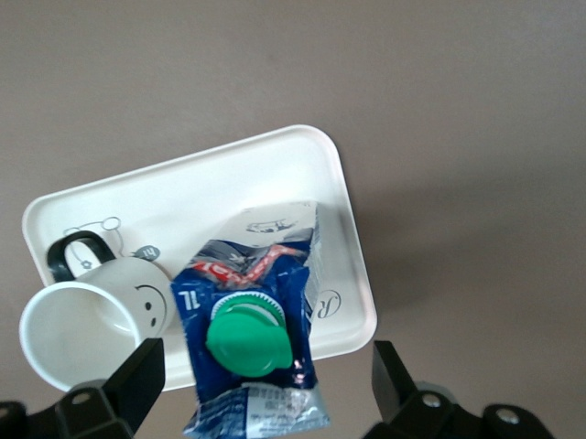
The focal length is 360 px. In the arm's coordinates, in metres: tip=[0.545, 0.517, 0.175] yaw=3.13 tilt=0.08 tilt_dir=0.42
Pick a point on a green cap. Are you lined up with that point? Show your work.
Green cap: at (247, 340)
Spot straight below the gripper: (272, 349)
Offset right in the picture ≈ -0.004 m
Offset up in the picture ≈ 0.020 m
Picture right, in the arm's axes = (cos(yaw), sin(yaw)) = (cos(3.13), sin(3.13)) = (-1.000, 0.012)
Picture up, in the arm's axes = (-sin(yaw), cos(yaw)) = (-0.012, -1.000)
Move = offset right × picture right + offset up × picture up = -0.004 × (-1.000, 0.012) + 0.020 × (-0.012, -1.000) = (0.004, -0.020) m
Goal = tip + move = (0.545, 0.517) + (0.004, -0.020) = (0.549, 0.497) m
Length of the move = √(0.004² + (-0.020)²) = 0.02040 m
Lined up (within 0.02 m)? 0.02040 ≥ 0.02, so no
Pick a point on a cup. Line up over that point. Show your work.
Cup: at (86, 322)
Spot straight below the gripper: (272, 349)
Offset right in the picture ≈ -0.196 m
Offset up in the picture ≈ -0.057 m, ignoring height (the point only appears above the landing spot because of the viewpoint)
Picture right, in the arm's axes = (cos(yaw), sin(yaw)) = (cos(3.13), sin(3.13)) = (-1.000, 0.012)
Picture up, in the arm's axes = (-sin(yaw), cos(yaw)) = (-0.012, -1.000)
Move = offset right × picture right + offset up × picture up = -0.196 × (-1.000, 0.012) + (-0.057) × (-0.012, -1.000) = (0.197, 0.055) m
Goal = tip + move = (0.545, 0.517) + (0.197, 0.055) = (0.742, 0.572) m
Length of the move = √(0.197² + 0.055²) = 0.205 m
Lined up to begin with (within 0.02 m)? 0.205 ≥ 0.02, so no
